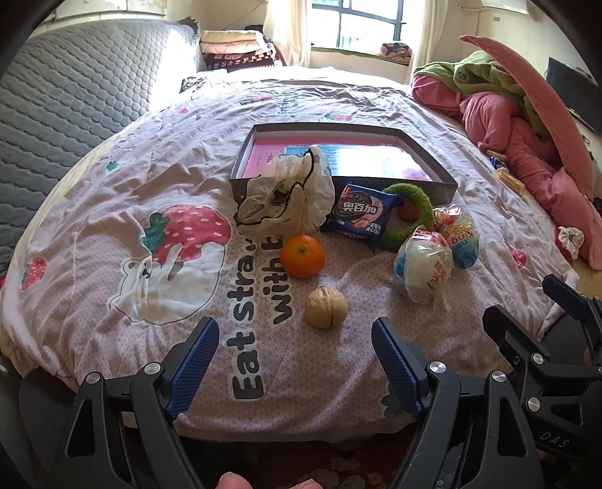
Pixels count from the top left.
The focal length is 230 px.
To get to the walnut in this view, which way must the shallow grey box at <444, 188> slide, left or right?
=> Left.
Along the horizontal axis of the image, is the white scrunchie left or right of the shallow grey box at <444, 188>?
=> Left.
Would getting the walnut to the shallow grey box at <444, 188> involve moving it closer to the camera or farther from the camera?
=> Farther.
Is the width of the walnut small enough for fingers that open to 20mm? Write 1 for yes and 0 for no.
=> 0
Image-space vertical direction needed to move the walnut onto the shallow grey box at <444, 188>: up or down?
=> Up.
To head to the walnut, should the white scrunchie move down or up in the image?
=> Down.
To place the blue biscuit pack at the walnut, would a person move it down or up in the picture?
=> Down.
